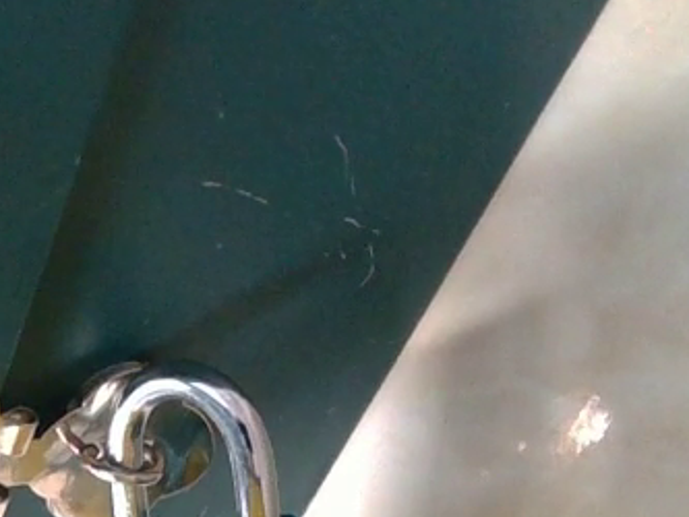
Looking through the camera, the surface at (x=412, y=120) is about 0.095 m away.
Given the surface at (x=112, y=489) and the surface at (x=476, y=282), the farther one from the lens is the surface at (x=476, y=282).
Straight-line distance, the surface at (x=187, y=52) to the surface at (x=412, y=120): 0.031 m.
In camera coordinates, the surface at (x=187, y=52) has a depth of 0.073 m.
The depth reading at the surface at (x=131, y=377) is 0.082 m.
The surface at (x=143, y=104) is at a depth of 0.073 m.
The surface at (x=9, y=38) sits 0.060 m from the camera.
